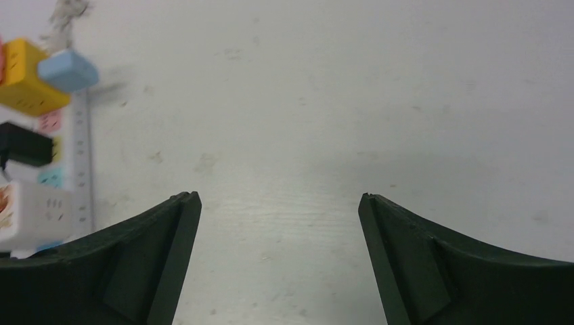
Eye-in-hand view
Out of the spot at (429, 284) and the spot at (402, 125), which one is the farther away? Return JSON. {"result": "spot at (402, 125)"}
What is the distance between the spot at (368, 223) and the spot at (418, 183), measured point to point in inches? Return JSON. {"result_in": 7.2}
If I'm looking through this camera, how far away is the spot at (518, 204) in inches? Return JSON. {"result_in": 10.7}
